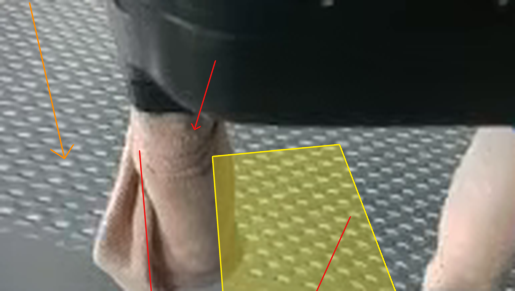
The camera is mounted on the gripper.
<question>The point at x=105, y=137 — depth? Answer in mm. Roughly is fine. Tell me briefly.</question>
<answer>Depth: 649 mm.</answer>
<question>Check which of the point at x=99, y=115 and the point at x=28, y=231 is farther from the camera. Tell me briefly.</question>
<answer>The point at x=99, y=115 is farther.</answer>
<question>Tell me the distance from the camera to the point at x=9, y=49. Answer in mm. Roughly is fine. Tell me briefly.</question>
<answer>I'd say 721 mm.</answer>
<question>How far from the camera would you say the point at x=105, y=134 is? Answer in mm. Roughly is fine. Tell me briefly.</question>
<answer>Roughly 650 mm.</answer>
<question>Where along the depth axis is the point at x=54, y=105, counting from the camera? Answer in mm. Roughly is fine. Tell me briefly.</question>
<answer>670 mm, roughly.</answer>
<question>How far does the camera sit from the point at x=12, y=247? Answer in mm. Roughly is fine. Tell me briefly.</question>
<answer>551 mm or so.</answer>
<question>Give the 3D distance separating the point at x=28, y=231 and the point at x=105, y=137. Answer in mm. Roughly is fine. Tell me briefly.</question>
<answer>Close to 113 mm.</answer>
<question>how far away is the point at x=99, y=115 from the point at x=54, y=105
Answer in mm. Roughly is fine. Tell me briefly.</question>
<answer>I'd say 38 mm.</answer>
